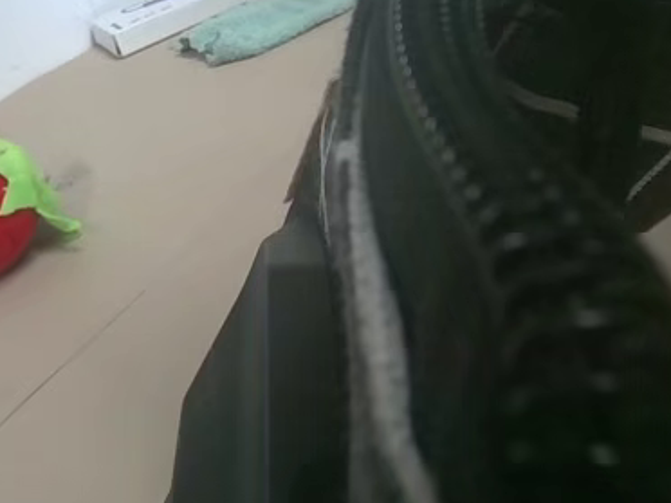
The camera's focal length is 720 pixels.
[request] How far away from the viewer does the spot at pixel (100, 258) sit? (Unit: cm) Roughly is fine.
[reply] Around 33 cm.
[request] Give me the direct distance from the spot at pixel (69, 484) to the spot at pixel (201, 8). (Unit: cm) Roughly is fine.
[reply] It's about 54 cm.
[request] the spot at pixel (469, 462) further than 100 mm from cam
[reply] No
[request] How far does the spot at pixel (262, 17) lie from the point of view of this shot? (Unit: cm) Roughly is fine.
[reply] 56 cm, roughly.
